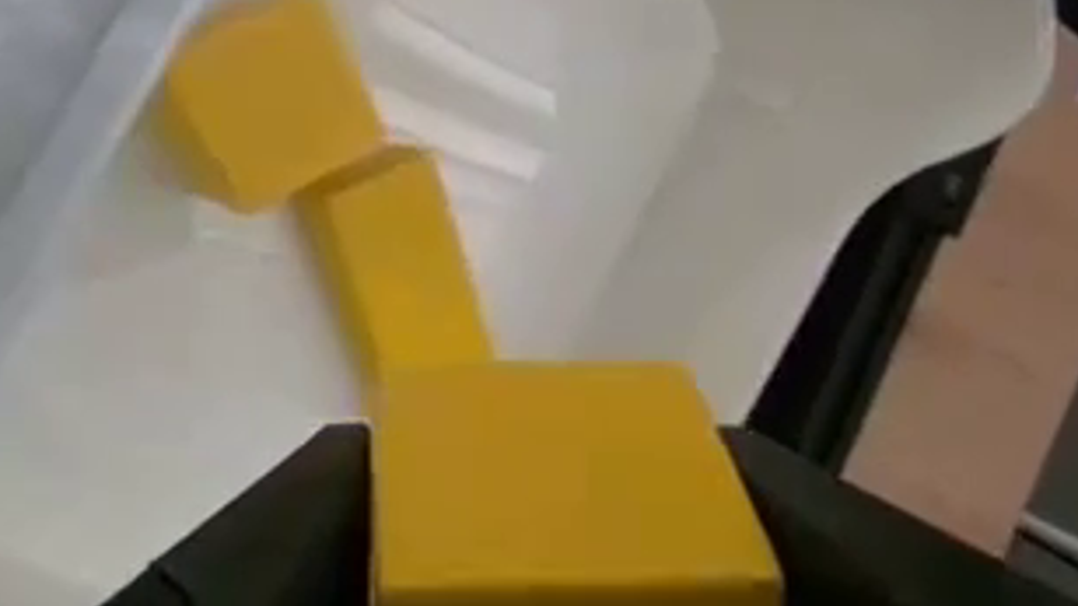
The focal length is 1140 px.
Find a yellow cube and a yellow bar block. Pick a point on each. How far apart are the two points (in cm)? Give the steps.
Yellow cube: pixel (383, 222), depth ≈ 22.5 cm
Yellow bar block: pixel (575, 558), depth ≈ 8.4 cm
Offset in the image plane ≈ 3.8 cm
Depth offset = 22.5 − 8.4 = 14.1 cm
Total distance = √(offset in the image plane² + depth offset²) = √(3.8² + 14.1²) = 14.6 cm
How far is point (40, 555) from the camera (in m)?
0.23
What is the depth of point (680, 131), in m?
0.27
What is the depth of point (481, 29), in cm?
24.3
